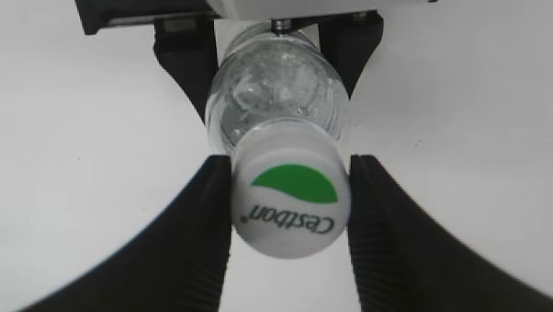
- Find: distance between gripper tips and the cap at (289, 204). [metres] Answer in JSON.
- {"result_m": 0.011}
